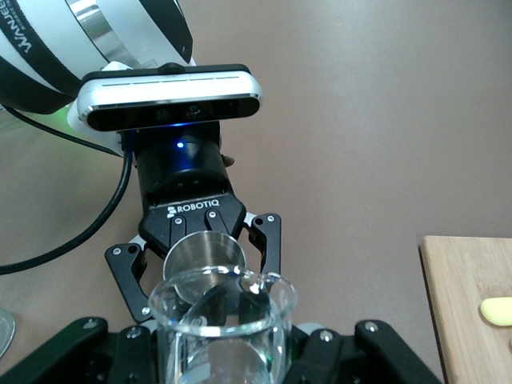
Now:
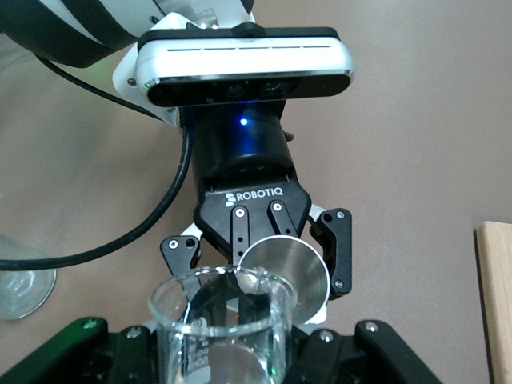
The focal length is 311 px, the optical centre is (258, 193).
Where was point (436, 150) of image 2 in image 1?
[379, 178]
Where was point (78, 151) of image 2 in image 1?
[49, 207]
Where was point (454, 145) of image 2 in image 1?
[395, 172]
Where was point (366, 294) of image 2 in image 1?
[322, 317]
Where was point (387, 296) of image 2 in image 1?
[343, 317]
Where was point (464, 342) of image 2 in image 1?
[419, 354]
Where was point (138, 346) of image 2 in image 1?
on the gripper
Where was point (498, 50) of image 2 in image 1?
[423, 93]
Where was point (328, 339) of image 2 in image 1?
on the gripper
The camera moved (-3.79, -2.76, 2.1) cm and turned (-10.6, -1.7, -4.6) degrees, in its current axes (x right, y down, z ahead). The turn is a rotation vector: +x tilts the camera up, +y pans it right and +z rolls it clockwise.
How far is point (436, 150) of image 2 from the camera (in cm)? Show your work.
Match in image 1: (379, 178)
Lens distortion: small
Without the rotation = (379, 178) rotated by (10.6, 1.7, 4.6) degrees = (396, 129)
Parallax in x = 396 − 436 = -40 px
Pixels from centre = 396 − 258 = 138 px
Depth = (focal length × move right − pixels from centre × move ahead) ÷ parallax = (311 × (-3.79) − 138 × 2.1) ÷ (-40) = (-1178.69 − 289.8) ÷ (-40) = -1468.49 ÷ (-40) = 36.7 cm
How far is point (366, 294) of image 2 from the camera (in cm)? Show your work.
Match in image 1: (322, 317)
Lens distortion: small
Without the rotation = (322, 317) rotated by (10.6, 1.7, 4.6) degrees = (320, 260)
Parallax in x = 320 − 366 = -46 px
Pixels from centre = 320 − 258 = 62 px
Depth = (focal length × move right − pixels from centre × move ahead) ÷ parallax = (311 × (-3.79) − 62 × 2.1) ÷ (-46) = (-1178.69 − 130.2) ÷ (-46) = -1308.89 ÷ (-46) = 28.5 cm
